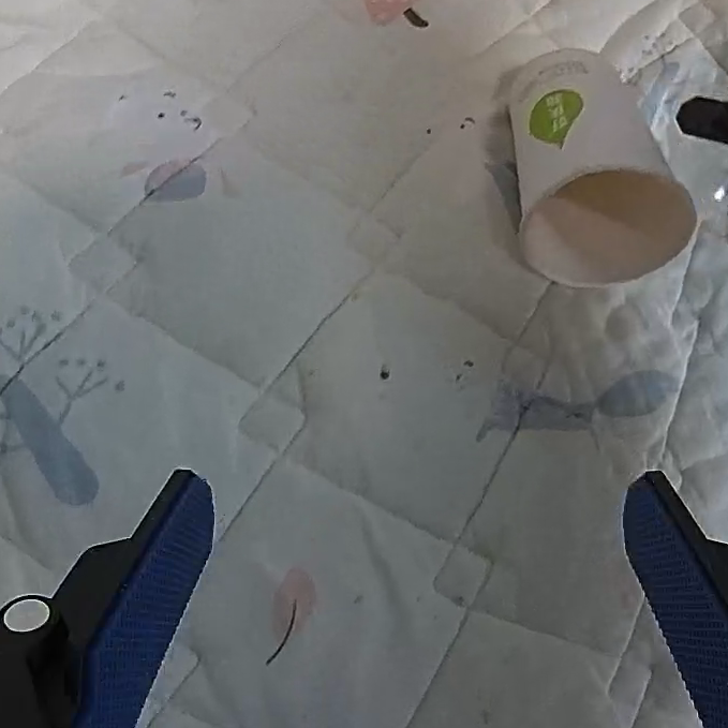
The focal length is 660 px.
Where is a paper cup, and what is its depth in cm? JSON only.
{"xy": [607, 212], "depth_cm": 27.0}
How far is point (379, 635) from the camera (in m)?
0.174
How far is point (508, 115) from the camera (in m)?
0.294
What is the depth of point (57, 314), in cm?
17.9
